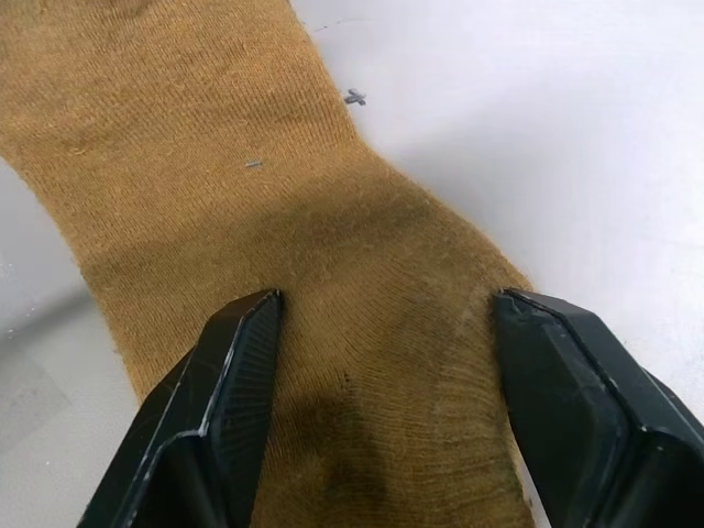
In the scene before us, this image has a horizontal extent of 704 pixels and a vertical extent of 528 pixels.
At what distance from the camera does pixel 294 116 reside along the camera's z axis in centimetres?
10.8

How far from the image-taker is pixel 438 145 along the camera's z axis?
11.8 cm

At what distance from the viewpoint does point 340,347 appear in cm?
9.2

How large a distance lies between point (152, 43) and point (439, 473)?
0.122 meters

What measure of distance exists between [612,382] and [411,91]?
94mm

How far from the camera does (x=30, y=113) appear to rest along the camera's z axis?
10.5cm

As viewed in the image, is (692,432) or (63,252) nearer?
(692,432)

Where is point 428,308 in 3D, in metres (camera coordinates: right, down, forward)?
(0.018, 0.009, 0.093)

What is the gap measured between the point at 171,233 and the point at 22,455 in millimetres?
57

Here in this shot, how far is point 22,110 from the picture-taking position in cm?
10.5

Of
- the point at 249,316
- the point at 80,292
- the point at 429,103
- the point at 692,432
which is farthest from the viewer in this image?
the point at 429,103

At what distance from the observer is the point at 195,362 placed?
0.224 feet

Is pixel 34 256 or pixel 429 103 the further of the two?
pixel 429 103

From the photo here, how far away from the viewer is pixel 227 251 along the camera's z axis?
9.9cm

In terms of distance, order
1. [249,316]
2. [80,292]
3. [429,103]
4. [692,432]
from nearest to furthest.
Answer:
[692,432], [249,316], [80,292], [429,103]

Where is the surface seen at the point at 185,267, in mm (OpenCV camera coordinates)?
(-36, 1, 97)

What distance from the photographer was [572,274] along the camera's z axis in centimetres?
10.8

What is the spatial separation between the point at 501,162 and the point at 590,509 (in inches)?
3.39

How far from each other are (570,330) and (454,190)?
0.051 metres

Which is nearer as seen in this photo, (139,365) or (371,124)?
(139,365)

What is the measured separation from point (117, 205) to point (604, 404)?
0.104 m

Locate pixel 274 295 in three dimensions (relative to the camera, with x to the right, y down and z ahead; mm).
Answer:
(-15, 6, 92)

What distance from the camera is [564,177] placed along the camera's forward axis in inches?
4.74
